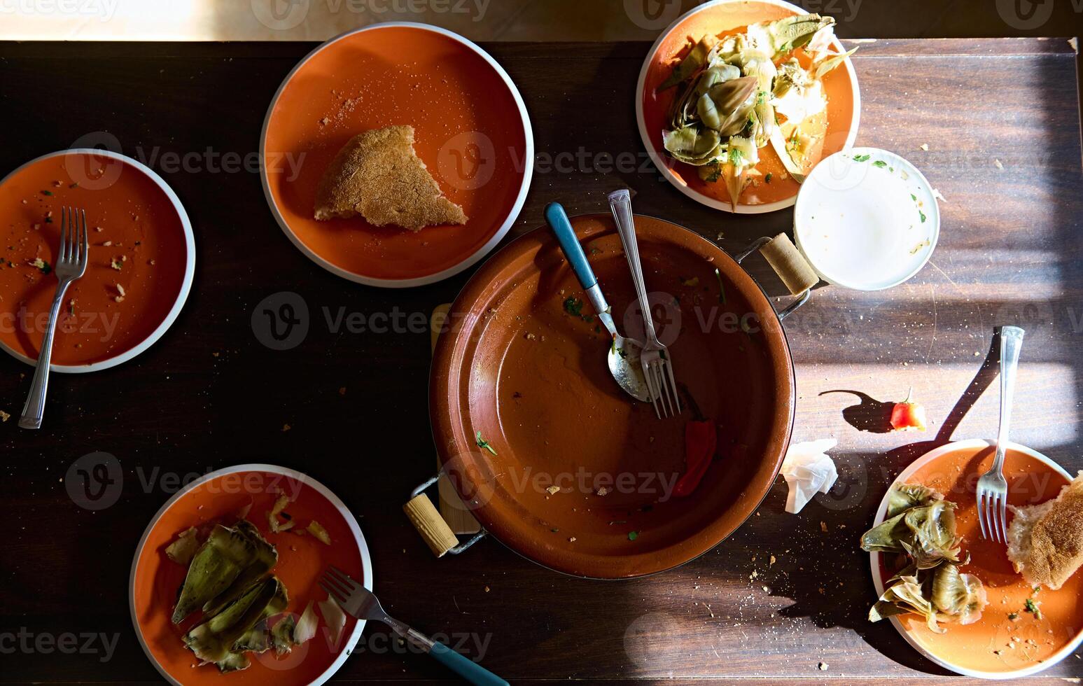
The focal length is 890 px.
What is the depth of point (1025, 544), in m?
0.781
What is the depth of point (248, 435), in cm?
80.2
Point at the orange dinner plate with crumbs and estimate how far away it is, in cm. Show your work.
Position in the image: (444, 140)
Opposite edges: (262, 150), (533, 144)
Span in the image = √((533 − 262)² + (150 − 144)²) = 271 px
Real span ≈ 24.3 cm
Distance from the camera = focal length × real span ÷ span in the image = 890 × 24.3 ÷ 271 = 79.8 cm
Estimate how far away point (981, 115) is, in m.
0.837
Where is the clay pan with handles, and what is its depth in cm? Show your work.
Position in the image: (584, 423)
Opposite edges: (408, 514), (815, 280)
Span in the image = √((815 − 408)² + (514 − 280)²) = 469 px
Real span ≈ 38.8 cm
Distance from the camera = focal length × real span ÷ span in the image = 890 × 38.8 ÷ 469 = 73.6 cm
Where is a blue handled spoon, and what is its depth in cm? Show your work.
Position in the image: (590, 285)
Opposite edges: (549, 203), (645, 400)
Span in the image = √((645 − 549)² + (400 − 203)²) = 219 px
Real span ≈ 18.6 cm
Distance from the camera = focal length × real span ÷ span in the image = 890 × 18.6 ÷ 219 = 75.6 cm
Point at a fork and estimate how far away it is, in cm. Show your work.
Position in the image: (652, 347)
Opposite edges: (617, 191), (667, 416)
Span in the image = √((667 − 617)² + (416 − 191)²) = 230 px
Real span ≈ 19.6 cm
Distance from the camera = focal length × real span ÷ span in the image = 890 × 19.6 ÷ 230 = 75.8 cm
